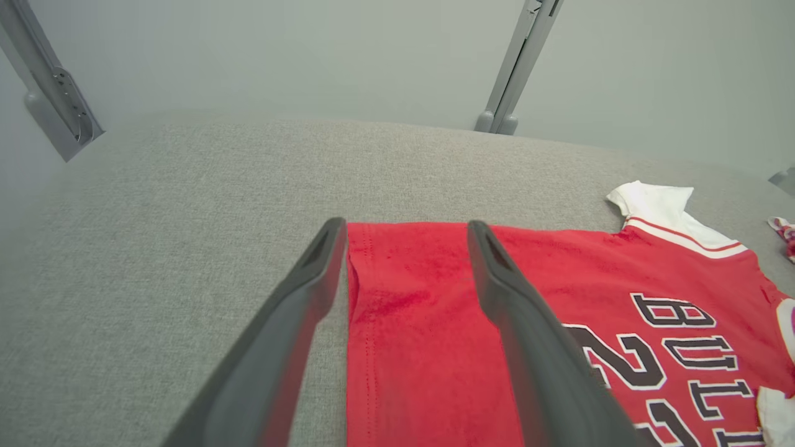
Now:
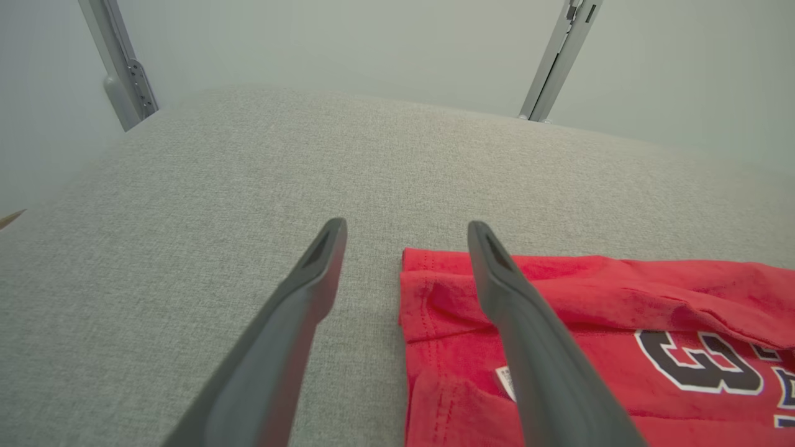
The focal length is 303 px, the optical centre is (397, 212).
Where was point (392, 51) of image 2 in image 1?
[348, 48]
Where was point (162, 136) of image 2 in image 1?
[76, 199]
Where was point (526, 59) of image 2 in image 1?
[490, 54]
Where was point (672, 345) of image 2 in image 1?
hidden
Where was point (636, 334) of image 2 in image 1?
hidden
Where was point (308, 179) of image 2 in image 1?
[243, 252]
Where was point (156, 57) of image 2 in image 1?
[83, 62]
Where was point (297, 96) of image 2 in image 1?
[234, 127]
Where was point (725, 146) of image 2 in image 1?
[685, 133]
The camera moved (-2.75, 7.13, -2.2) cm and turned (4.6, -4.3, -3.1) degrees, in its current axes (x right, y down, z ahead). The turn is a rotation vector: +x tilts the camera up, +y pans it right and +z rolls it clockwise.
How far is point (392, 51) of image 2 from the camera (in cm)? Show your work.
Match in image 1: (348, 48)
Lens distortion: small
With the camera's turn undone = (348, 48) rotated by (-4.6, 4.3, 3.1) degrees = (380, 78)
Disparity in y = 78 - 51 = 27 px
Pixels from centre = 78 - 212 = -134 px
Depth = (focal length · move down - pixels from centre · move ahead) / disparity = (303 · 7.13 - (-134) · (-2.2)) / 27 = (2160.39 - 294.8) / 27 = 1865.59 / 27 = 69.1 cm
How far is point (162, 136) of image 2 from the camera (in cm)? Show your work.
Match in image 1: (76, 199)
Lens distortion: too large to triangulate
Depth ≈ 29.6 cm
